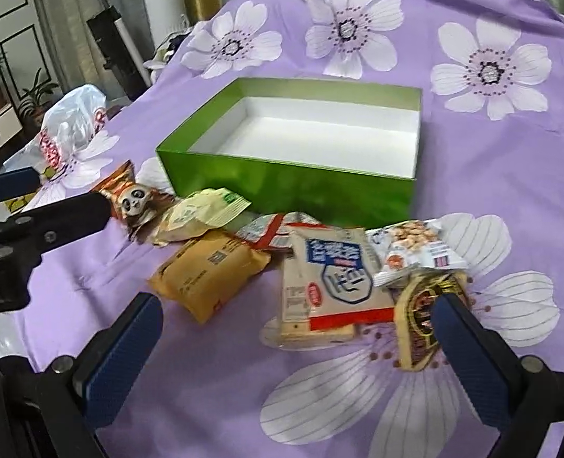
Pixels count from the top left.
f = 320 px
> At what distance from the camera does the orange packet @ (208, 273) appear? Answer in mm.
~251 millimeters
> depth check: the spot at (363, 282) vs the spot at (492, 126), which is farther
The spot at (492, 126)
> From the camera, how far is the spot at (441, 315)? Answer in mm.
~101 millimeters
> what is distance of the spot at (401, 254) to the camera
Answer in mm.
~224 millimeters
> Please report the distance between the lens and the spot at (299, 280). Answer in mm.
~253 millimeters
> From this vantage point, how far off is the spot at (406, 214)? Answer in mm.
~264 millimeters
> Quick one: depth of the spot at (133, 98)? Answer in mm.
~1374 millimeters
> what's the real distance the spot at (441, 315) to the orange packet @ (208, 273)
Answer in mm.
~188 millimeters
